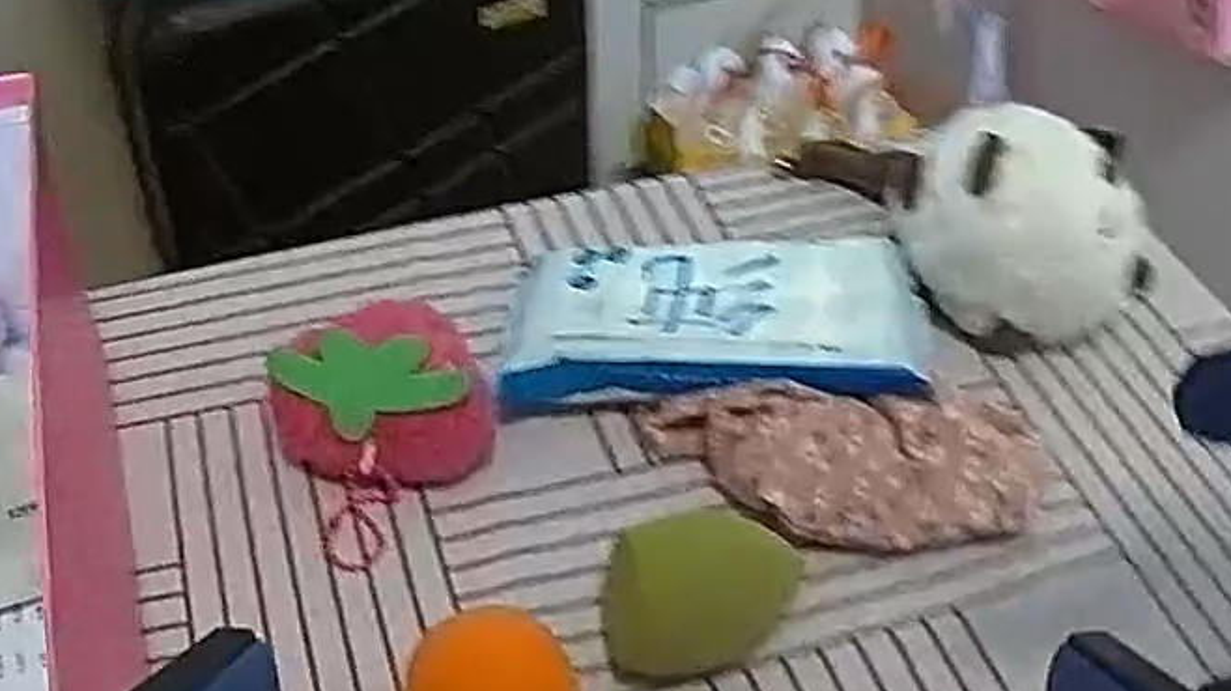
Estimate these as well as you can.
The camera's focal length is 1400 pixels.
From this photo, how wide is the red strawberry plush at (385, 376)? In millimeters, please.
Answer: 59 millimeters
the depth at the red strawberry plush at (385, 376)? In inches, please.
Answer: 14.2 inches
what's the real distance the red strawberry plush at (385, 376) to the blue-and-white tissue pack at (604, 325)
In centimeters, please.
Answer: 6.6 centimeters
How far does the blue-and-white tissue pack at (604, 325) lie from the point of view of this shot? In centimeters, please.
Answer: 39.3 centimeters
